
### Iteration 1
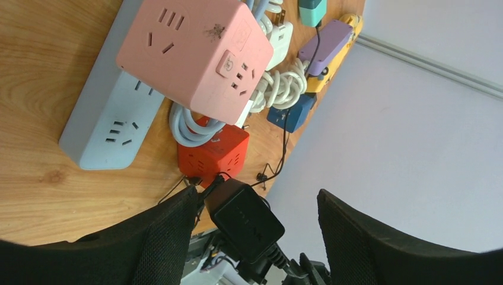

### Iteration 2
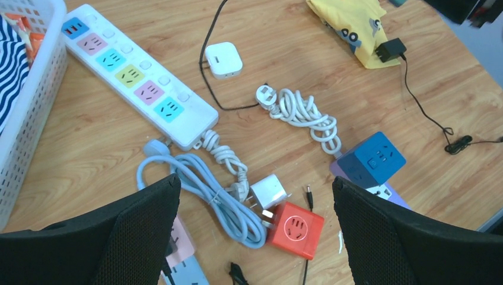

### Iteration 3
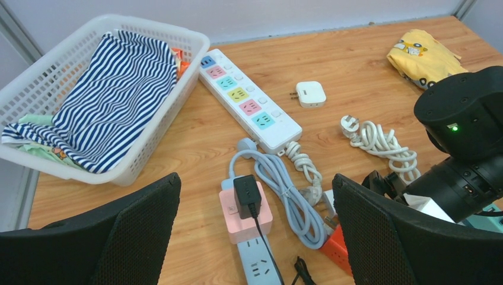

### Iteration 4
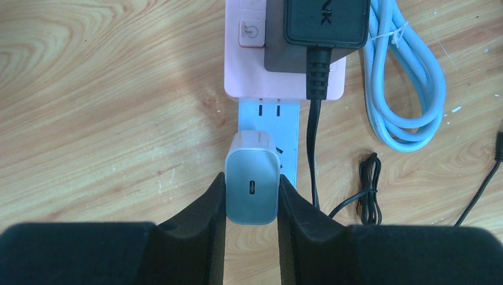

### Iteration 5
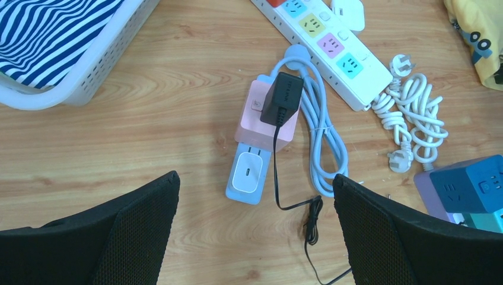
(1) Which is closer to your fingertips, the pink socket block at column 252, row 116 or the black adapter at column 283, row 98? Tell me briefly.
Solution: My pick is the black adapter.
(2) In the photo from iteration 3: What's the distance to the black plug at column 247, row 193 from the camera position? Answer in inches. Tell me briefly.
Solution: It's roughly 11.5 inches from the lens.
